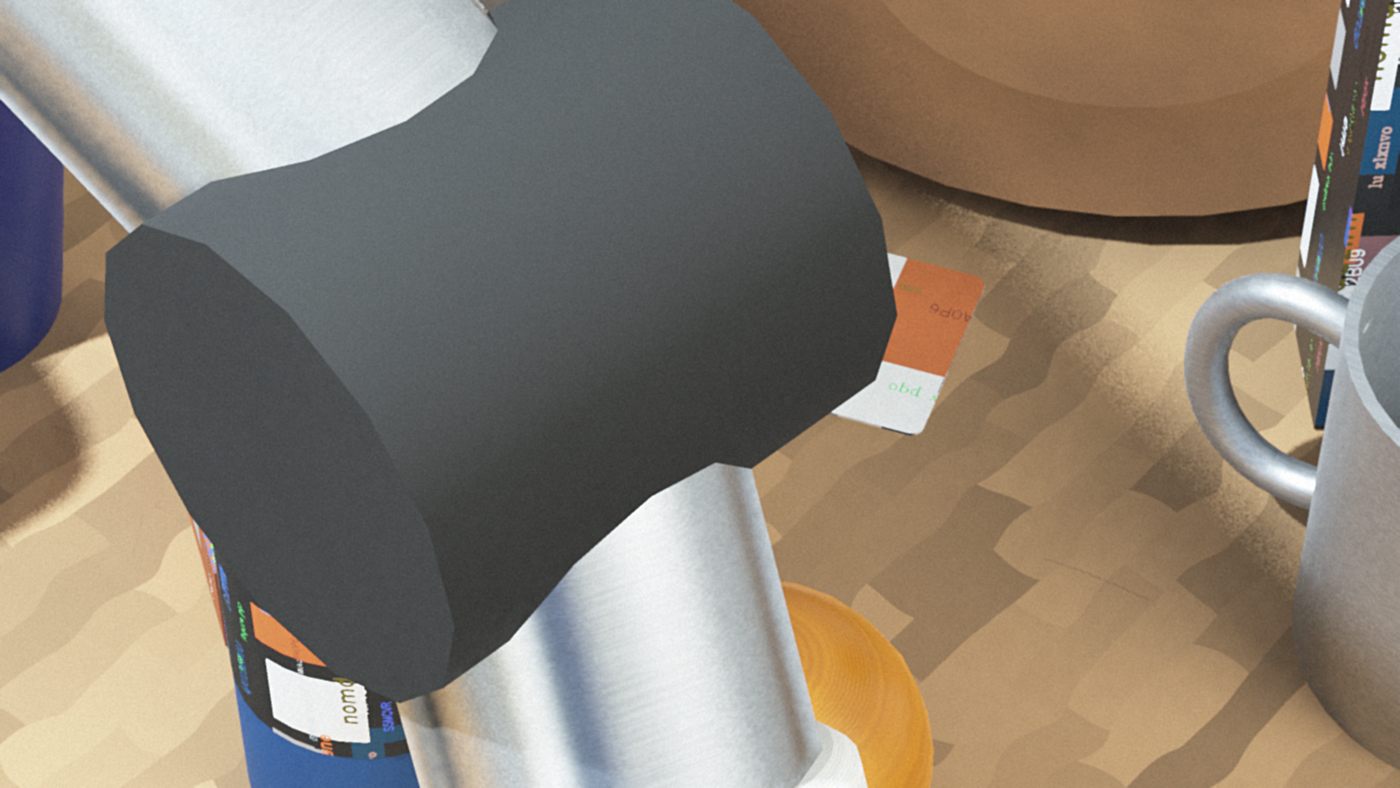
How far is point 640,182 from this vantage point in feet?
1.613

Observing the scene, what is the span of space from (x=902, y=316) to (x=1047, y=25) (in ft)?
0.353

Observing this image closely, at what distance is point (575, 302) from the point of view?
483mm

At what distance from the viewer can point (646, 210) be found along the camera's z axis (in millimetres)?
490

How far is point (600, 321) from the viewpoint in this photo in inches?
19.11

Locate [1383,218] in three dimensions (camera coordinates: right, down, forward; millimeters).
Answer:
(151, -39, 838)

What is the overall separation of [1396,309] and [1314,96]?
0.150 metres

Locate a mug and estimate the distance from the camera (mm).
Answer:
[1336,492], 798 mm

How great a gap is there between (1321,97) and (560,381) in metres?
0.507

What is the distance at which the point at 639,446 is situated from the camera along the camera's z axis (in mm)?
493

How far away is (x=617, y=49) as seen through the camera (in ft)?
1.647

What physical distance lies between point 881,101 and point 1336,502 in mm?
197

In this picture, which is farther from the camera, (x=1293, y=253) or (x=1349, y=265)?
(x=1293, y=253)

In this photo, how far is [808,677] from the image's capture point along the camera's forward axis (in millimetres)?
758

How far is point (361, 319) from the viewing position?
473 millimetres

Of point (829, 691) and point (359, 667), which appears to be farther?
point (829, 691)

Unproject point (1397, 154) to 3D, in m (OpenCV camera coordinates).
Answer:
(0.151, -0.052, 0.824)

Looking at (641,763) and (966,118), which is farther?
(966,118)
